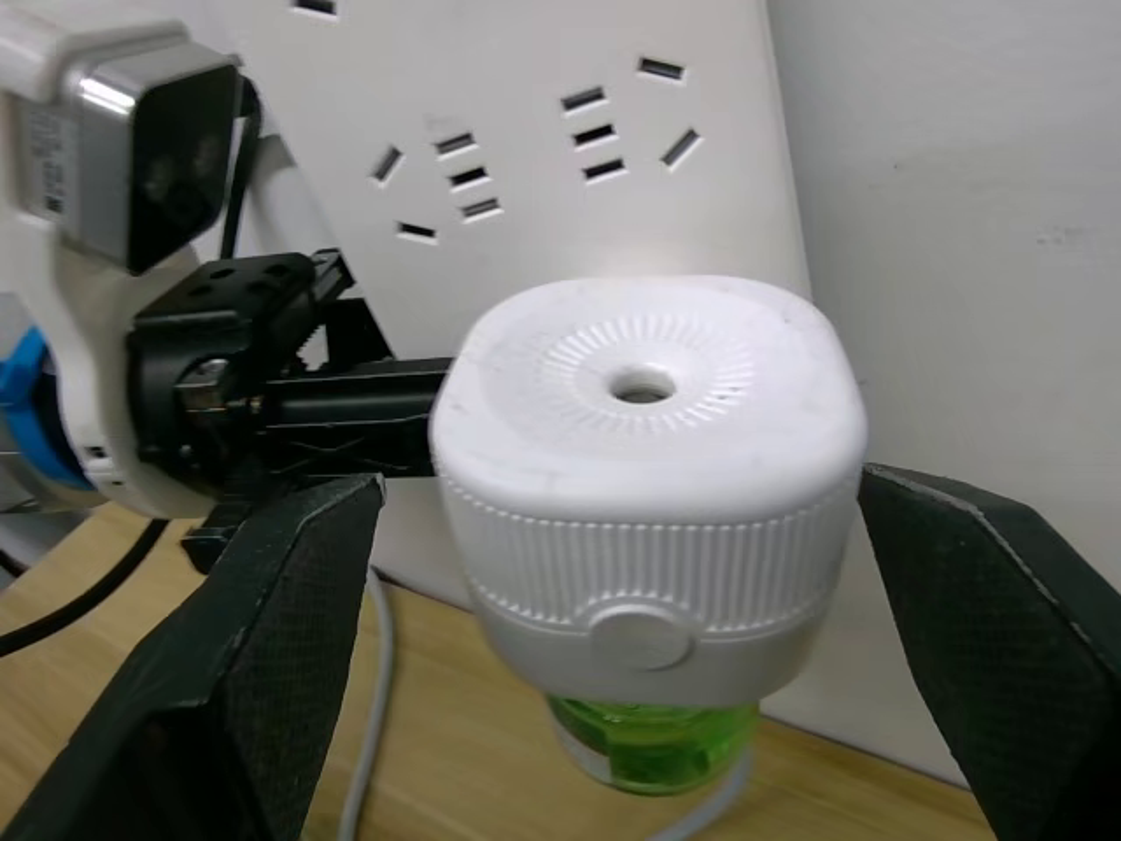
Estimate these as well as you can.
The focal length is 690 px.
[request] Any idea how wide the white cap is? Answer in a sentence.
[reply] I'd put it at 5.0 cm.
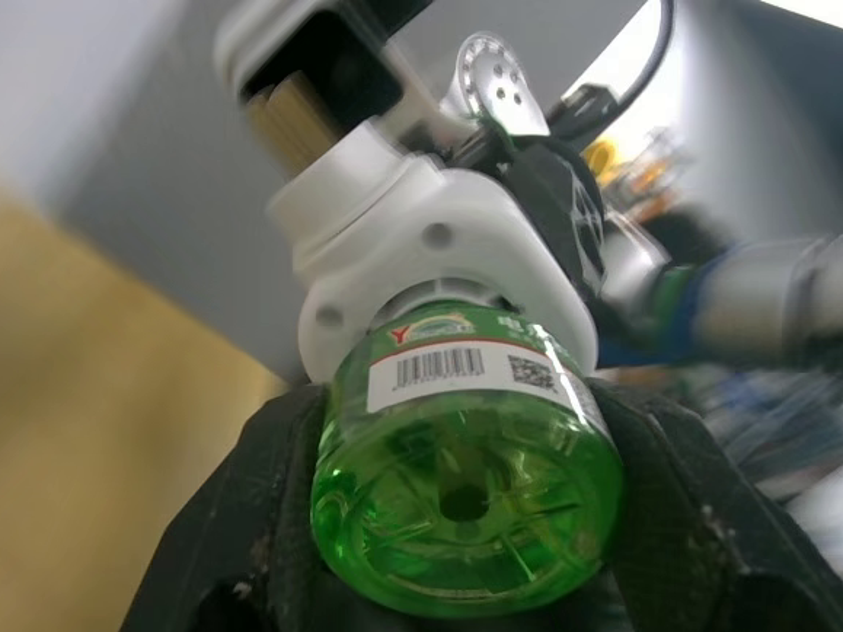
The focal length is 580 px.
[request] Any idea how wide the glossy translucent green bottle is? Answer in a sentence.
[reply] I'd put it at 4.1 cm.
